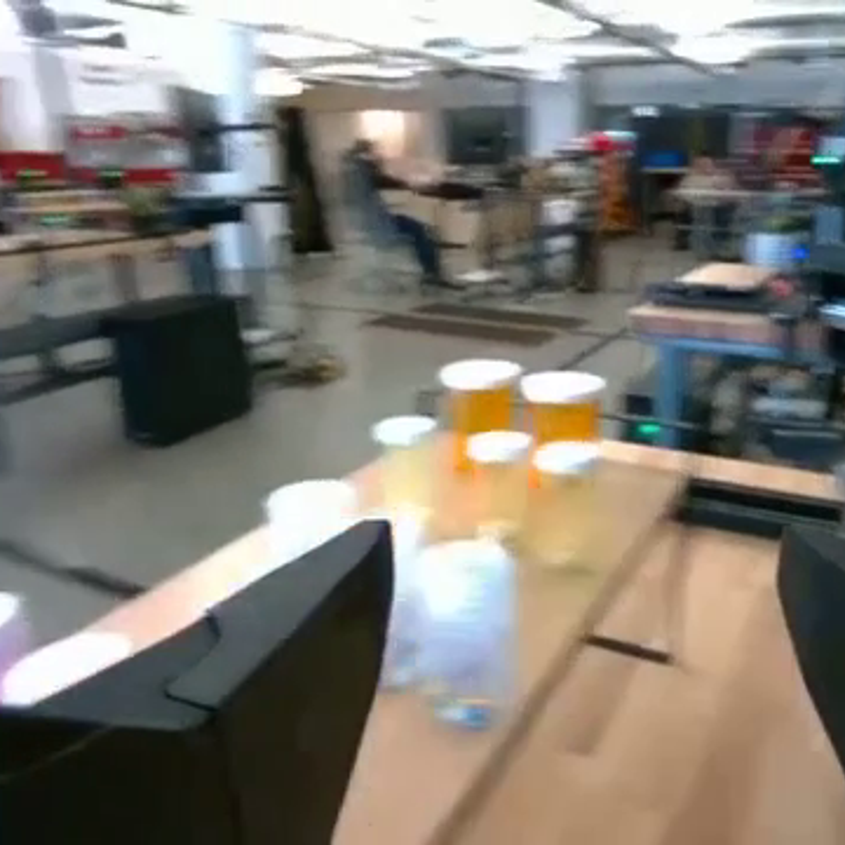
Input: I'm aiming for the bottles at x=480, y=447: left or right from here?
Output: left
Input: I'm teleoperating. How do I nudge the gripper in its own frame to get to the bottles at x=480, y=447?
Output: 37 mm to the left, 82 mm down, 256 mm forward
